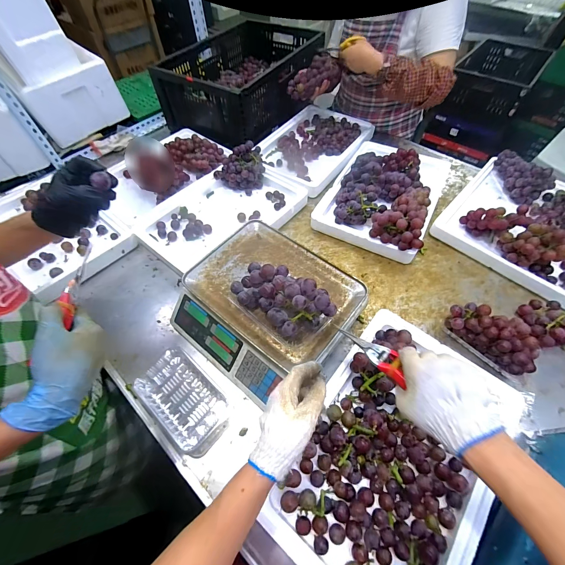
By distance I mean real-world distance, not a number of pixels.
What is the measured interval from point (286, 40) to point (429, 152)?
85.2cm

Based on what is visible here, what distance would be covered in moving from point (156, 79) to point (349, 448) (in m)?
1.318

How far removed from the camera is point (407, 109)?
3.499ft

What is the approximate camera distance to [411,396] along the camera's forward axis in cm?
33.8

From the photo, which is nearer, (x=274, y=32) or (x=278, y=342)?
(x=278, y=342)

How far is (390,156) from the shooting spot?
35.37 inches

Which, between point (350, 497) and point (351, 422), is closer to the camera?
point (350, 497)

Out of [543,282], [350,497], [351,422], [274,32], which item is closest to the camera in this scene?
[350,497]

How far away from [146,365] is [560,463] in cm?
74.9

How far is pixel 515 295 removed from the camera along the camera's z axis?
2.307ft

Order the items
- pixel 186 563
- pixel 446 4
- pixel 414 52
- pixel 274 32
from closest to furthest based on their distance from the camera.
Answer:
pixel 186 563
pixel 446 4
pixel 414 52
pixel 274 32

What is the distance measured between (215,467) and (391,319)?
0.455 meters

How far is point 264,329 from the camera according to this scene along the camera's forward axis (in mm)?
527

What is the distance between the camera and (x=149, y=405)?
0.538 meters

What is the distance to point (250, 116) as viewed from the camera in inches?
38.59

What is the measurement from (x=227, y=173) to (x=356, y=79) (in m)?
0.622

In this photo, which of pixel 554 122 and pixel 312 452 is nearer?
pixel 312 452

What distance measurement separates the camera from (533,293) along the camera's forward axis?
0.692m

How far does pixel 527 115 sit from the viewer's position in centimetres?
163.2

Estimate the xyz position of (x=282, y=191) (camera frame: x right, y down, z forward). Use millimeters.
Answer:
(-1, -295, 892)

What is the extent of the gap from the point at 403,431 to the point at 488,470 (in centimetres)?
25.6

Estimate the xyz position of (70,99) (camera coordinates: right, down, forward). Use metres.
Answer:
(-0.774, -0.670, 1.005)

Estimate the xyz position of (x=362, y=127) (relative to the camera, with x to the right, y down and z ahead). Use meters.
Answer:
(0.312, -0.609, 1.080)
